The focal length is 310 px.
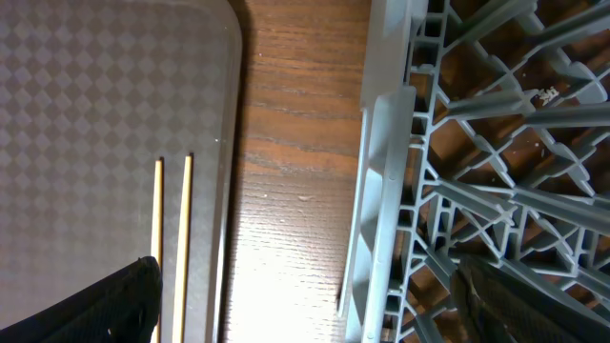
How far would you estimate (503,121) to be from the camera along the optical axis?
21.8 centimetres

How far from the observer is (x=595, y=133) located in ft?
0.683

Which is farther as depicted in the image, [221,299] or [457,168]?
[221,299]

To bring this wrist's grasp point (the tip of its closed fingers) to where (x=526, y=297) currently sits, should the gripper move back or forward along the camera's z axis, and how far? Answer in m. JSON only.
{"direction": "back", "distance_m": 0.029}

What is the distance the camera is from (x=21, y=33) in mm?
244

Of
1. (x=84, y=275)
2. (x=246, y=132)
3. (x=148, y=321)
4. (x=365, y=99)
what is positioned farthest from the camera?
(x=84, y=275)

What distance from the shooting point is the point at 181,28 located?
234 millimetres

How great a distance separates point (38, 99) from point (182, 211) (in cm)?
14.9

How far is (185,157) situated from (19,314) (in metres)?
0.214

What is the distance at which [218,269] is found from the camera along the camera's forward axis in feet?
0.834

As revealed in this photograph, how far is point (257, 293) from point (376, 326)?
0.135 meters

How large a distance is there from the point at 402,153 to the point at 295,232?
0.441 feet

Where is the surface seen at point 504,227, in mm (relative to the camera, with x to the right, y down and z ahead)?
(144, 41, 218)

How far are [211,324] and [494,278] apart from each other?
0.812 ft

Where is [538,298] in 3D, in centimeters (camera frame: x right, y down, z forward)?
(5.0, 2.7, 6.4)

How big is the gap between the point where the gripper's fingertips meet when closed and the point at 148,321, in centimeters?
4.5

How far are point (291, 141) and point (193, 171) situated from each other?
0.081 metres

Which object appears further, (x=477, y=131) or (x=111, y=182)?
(x=111, y=182)

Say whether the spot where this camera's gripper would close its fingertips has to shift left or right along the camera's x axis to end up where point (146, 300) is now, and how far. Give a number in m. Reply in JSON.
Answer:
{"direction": "left", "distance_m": 0.044}

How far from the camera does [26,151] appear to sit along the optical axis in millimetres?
256

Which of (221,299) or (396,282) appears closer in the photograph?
(396,282)

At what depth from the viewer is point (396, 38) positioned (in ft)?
0.462

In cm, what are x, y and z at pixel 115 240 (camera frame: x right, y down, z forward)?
(-15.7, 6.0, 25.9)

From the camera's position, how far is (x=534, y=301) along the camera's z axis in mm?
64

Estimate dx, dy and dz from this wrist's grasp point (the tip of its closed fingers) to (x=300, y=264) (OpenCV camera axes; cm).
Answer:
(-0.1, 4.2, 15.7)

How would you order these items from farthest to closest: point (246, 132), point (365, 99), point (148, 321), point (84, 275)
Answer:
point (84, 275), point (246, 132), point (365, 99), point (148, 321)

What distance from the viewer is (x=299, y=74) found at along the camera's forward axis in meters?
0.234
